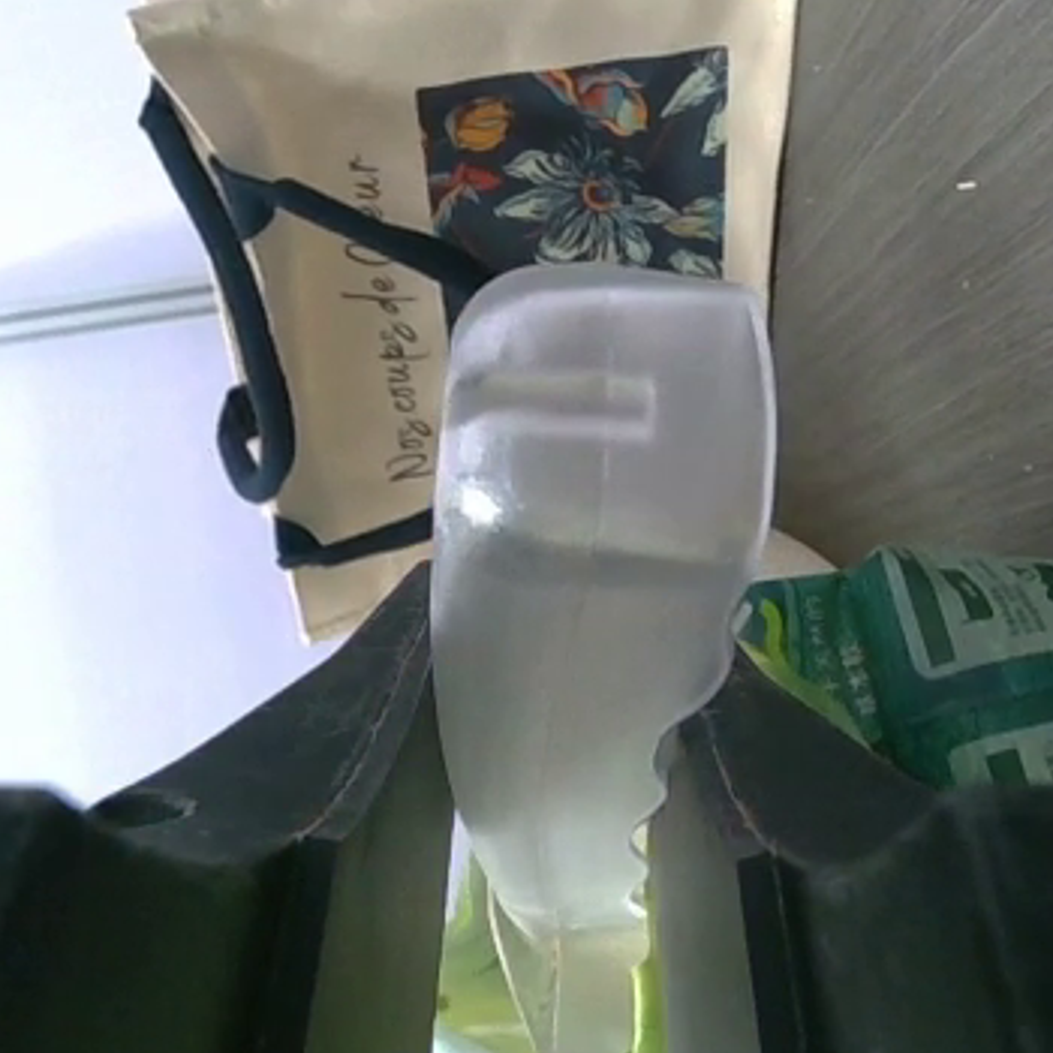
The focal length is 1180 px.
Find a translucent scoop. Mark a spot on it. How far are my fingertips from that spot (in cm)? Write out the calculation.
Where the fingertips would meet: pixel (553, 589), depth ≈ 14.9 cm
Translucent scoop: pixel (603, 506), depth ≈ 7.7 cm
Ahead = object depth − fingertip depth = 7.7 − 14.9 = -7.2 cm
Right of the fingertips ≈ 0.5 cm
Down from the fingertips ≈ -1.4 cm
Total distance = √(ahead² + right² + down²) = √((-7.2)² + 0.5² + (-1.4)²) = 7.4 cm
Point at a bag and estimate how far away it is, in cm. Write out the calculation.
Pixel: (428, 88)
Edges: (214, 279), (770, 214)
Apparent size = √((770 − 214)² + (279 − 214)²) = 560 px
Real size ≈ 24.5 cm
Depth = focal length × real size / apparent size = 1180 × 24.5 / 560 = 51.6 cm
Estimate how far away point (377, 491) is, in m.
0.591
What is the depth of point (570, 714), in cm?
9.3
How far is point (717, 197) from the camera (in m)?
0.546
